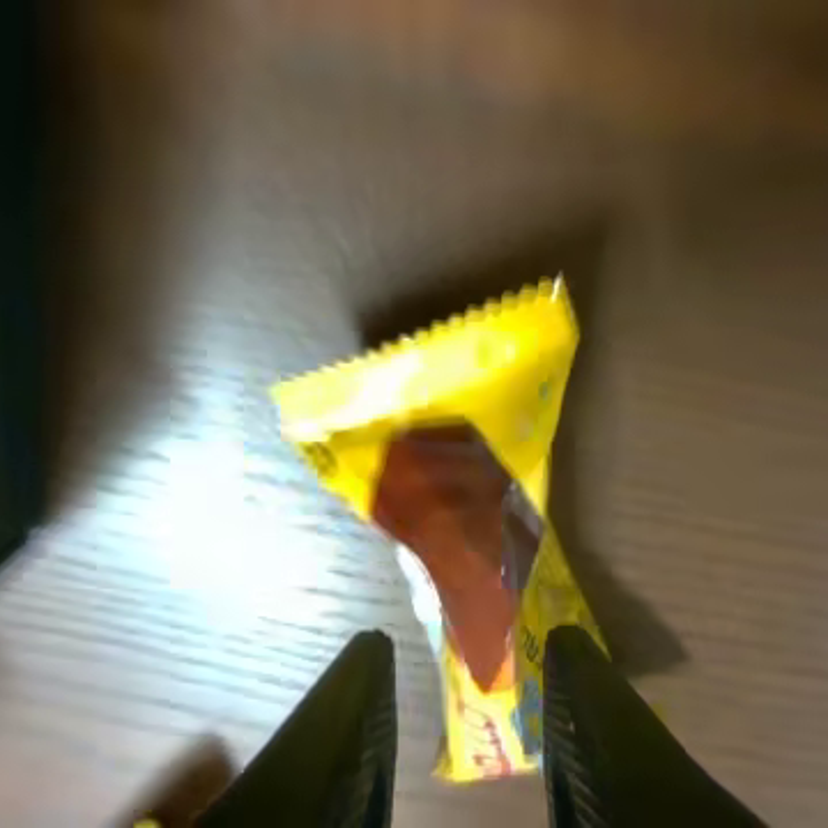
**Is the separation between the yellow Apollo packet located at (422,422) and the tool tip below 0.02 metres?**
No.

